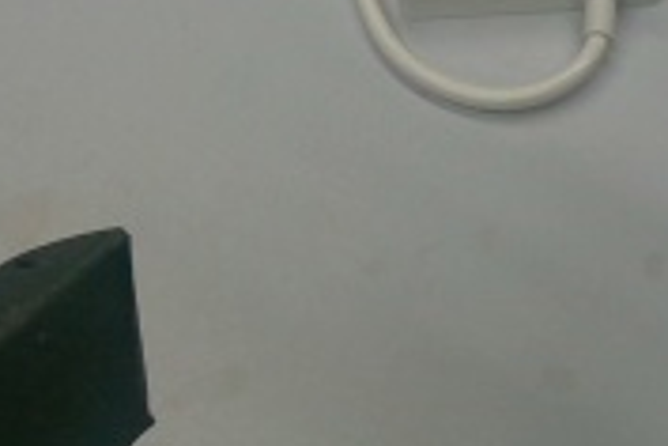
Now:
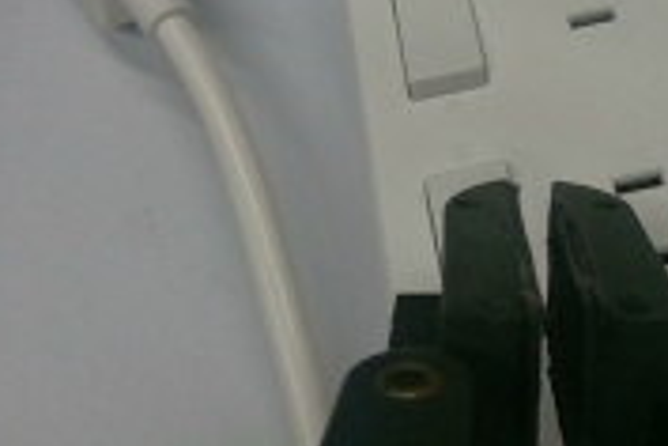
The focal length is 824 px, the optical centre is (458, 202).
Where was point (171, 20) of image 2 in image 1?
out of view
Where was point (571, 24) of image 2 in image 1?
out of view
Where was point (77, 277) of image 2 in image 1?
out of view
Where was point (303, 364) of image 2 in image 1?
out of view
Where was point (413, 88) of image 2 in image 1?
out of view
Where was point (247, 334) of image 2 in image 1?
out of view
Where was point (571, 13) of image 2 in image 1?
out of view
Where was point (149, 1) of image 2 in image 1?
out of view
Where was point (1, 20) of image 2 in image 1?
out of view
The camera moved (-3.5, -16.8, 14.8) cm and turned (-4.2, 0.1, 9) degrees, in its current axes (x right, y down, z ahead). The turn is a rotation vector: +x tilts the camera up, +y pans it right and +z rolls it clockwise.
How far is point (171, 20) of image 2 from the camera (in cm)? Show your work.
Match in image 1: out of view, so can't triangulate
Estimated depth ≈ 15.6 cm
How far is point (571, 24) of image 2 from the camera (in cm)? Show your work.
Match in image 1: out of view, so can't triangulate
Estimated depth ≈ 14.3 cm
